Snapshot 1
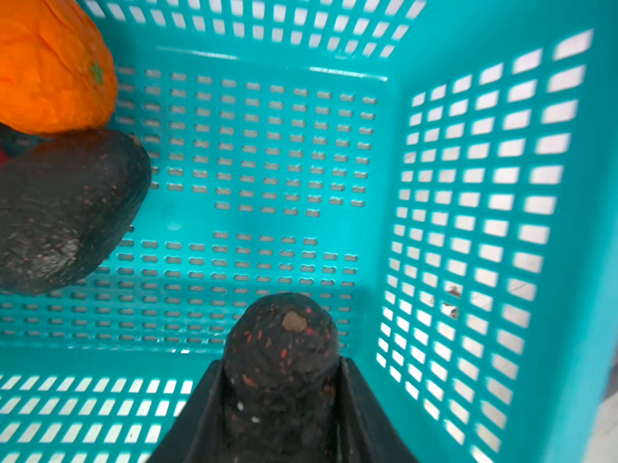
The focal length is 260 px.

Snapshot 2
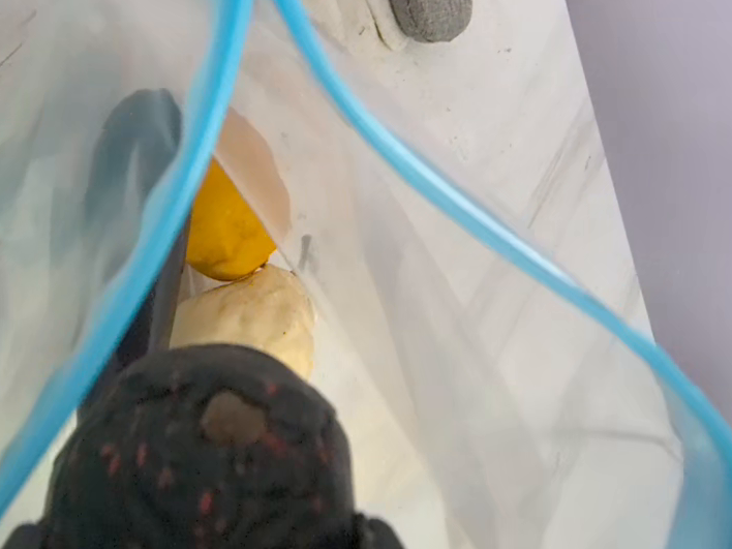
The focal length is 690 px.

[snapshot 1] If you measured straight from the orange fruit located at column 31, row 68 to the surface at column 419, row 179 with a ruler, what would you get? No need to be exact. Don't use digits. Eight inches
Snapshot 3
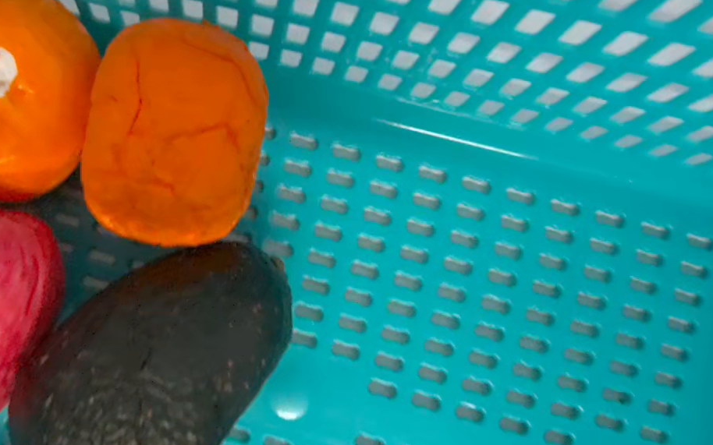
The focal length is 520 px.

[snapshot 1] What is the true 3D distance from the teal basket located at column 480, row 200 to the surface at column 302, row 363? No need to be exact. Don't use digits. Four inches
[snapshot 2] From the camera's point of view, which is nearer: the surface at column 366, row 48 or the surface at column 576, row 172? The surface at column 366, row 48
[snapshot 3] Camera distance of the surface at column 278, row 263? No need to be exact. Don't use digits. Seven inches
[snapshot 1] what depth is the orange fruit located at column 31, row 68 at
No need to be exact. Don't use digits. Four inches
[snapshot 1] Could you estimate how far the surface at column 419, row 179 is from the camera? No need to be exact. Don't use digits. Six inches
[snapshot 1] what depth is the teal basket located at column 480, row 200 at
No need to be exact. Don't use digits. Five inches
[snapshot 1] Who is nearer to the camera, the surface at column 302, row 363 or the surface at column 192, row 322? The surface at column 302, row 363
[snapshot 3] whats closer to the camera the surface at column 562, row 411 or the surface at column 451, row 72 The surface at column 451, row 72
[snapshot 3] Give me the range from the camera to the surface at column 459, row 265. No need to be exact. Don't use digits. Eight inches
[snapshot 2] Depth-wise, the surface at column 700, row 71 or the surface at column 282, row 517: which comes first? The surface at column 282, row 517
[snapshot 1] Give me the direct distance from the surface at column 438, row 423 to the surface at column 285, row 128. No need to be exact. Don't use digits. Seven inches
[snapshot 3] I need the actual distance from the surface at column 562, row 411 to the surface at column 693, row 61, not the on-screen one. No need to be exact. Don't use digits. Four inches
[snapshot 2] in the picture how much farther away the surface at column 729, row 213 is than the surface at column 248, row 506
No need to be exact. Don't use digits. Twenty-four inches
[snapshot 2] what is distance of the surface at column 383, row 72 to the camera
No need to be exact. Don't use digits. Eighteen inches
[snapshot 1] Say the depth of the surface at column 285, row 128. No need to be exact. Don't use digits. Seven inches
